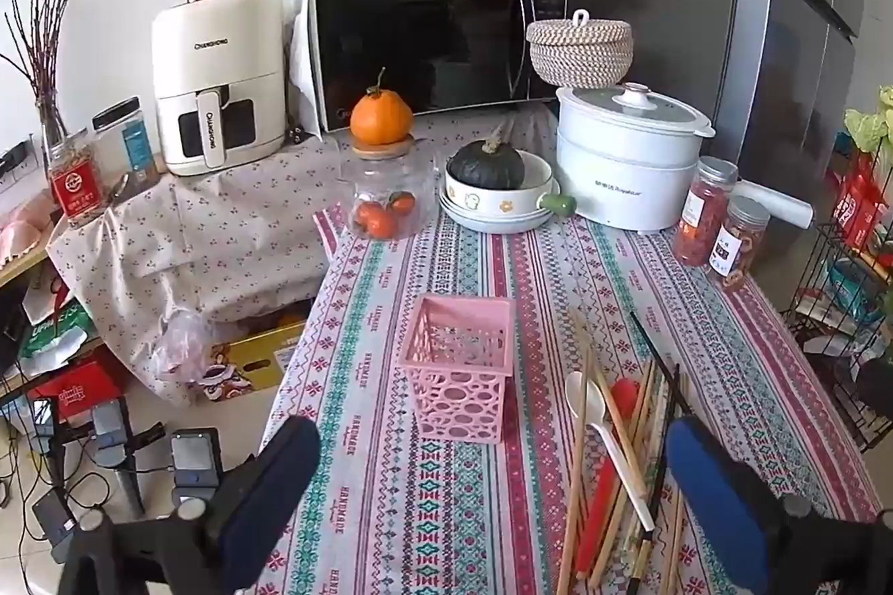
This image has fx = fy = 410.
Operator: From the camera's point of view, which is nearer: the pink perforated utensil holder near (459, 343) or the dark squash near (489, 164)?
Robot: the pink perforated utensil holder
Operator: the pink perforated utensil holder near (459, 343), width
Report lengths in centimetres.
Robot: approx. 7.3 centimetres
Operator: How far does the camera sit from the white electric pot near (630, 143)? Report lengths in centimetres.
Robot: approx. 48.1 centimetres
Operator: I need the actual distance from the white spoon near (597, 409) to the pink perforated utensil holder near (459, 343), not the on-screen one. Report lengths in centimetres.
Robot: approx. 13.5 centimetres
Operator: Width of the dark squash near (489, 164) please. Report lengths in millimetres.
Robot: approx. 101 millimetres
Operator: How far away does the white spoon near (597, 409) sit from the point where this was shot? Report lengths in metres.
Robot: approx. 0.349 metres
